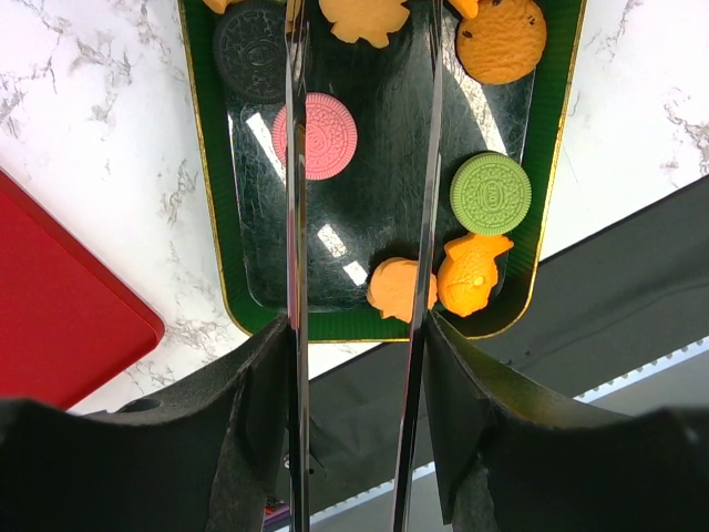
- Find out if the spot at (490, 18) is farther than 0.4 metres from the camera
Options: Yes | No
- No
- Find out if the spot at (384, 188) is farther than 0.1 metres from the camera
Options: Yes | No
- Yes
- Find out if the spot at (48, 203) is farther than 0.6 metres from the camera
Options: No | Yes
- No
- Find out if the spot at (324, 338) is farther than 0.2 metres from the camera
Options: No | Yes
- Yes
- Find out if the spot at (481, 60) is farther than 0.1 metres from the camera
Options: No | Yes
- Yes
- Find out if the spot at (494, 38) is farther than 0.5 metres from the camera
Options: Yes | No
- No
